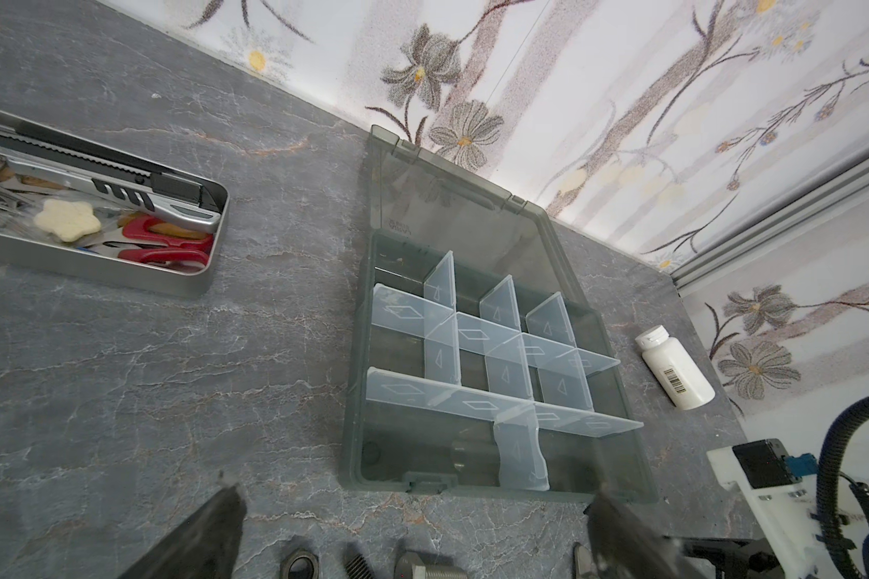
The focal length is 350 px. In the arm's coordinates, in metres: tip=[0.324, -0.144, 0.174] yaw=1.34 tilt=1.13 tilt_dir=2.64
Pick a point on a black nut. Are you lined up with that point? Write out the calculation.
Black nut: pixel (300, 568)
Where the gripper would land if lowered straight down: (282, 532)
Error right in the picture ≈ 0.013 m
Error up in the picture ≈ -0.017 m
Picture right, in the arm's axes = (cos(yaw), sin(yaw)) = (cos(1.34), sin(1.34)) = (0.229, 0.973)
Picture up, in the arm's axes = (-sin(yaw), cos(yaw)) = (-0.973, 0.229)
Move = error right × picture right + error up × picture up = 0.013 × (0.229, 0.973) + (-0.017) × (-0.973, 0.229) = (0.020, 0.009) m
Goal = tip + move = (0.324, -0.144) + (0.020, 0.009) = (0.344, -0.135) m
Length of the move = √(0.020² + 0.009²) = 0.022 m
Lined up (within 0.02 m)? 0.022 ≥ 0.02, so no
